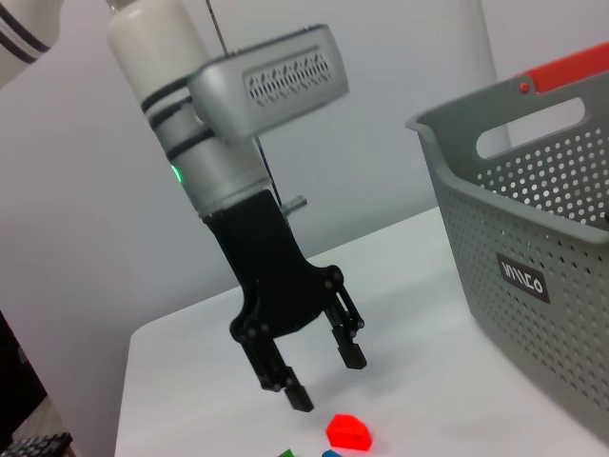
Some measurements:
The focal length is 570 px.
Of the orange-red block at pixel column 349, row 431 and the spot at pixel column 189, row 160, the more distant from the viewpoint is the orange-red block at pixel column 349, row 431.
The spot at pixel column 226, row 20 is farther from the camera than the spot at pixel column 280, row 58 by 405 millimetres.
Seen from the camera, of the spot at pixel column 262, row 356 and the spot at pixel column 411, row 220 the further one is the spot at pixel column 411, row 220.
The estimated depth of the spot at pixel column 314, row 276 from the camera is 416 millimetres.
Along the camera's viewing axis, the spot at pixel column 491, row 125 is 535 millimetres out.
